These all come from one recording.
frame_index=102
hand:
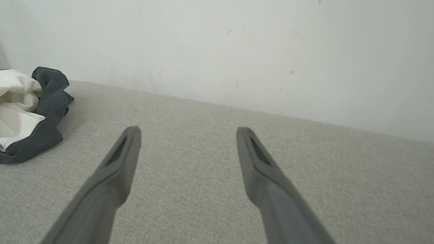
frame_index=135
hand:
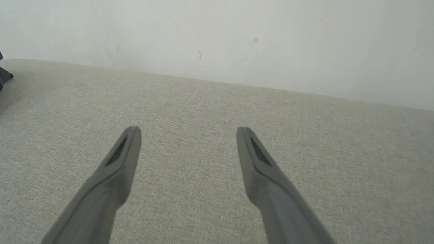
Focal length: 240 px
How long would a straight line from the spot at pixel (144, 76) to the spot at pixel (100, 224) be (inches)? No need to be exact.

approx. 15 in

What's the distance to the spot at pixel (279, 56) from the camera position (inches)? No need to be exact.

approx. 20 in

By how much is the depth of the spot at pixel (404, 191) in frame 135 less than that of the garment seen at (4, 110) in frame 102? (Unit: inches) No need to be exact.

3 in

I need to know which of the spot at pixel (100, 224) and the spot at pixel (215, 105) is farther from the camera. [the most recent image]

the spot at pixel (215, 105)

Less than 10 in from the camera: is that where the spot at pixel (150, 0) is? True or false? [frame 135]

false

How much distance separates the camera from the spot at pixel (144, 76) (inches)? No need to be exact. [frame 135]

approx. 17 in

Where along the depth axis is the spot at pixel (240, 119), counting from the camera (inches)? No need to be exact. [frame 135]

approx. 12 in

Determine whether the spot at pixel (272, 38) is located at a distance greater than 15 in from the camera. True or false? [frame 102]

true

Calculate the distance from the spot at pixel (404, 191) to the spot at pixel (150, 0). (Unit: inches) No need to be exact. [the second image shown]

approx. 21 in

